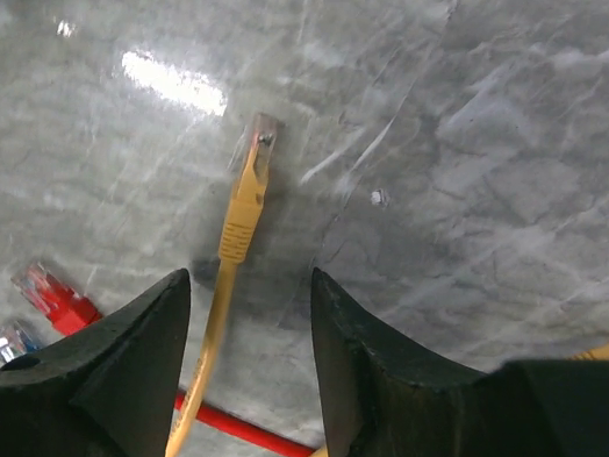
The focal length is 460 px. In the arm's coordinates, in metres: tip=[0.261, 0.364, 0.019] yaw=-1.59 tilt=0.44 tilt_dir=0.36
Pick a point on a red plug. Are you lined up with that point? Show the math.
Red plug: pixel (71, 312)
Spot straight below the gripper: (251, 274)
Gap right in the picture: about -0.064 m
Gap up in the picture: about -0.017 m
Picture right, in the arm's axes = (cos(yaw), sin(yaw)) = (cos(-1.59), sin(-1.59)) = (-0.019, -1.000)
Picture up, in the arm's axes = (-sin(yaw), cos(yaw)) = (1.000, -0.019)
Move = gap right * picture right + gap up * picture up = -0.064 * (-0.019, -1.000) + (-0.017) * (1.000, -0.019) = (-0.016, 0.064) m
New position = tip + move = (0.261, 0.364) + (-0.016, 0.064) = (0.245, 0.428) m
Length of the move = sqrt((-0.016)^2 + 0.064^2) = 0.066 m
Lined up (within 0.02 m)? 0.066 >= 0.02, so no
